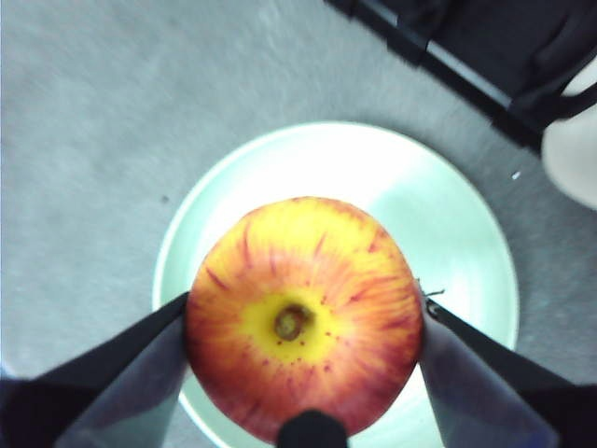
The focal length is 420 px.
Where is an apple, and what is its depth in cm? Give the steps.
Position in the image: (303, 319)
Edge pixels: (186, 328), (420, 307)
Span in pixels = sqrt((420 - 186)^2 + (328 - 307)^2) = 235 px
True span ≈ 6.1 cm
Depth = focal length * true span / span in pixels = 420 * 6.1 / 235 = 10.9 cm
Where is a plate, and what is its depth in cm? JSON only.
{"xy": [374, 168], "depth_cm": 24.9}
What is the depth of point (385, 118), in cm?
26.2
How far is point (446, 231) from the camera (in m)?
0.24
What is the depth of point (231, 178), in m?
0.25
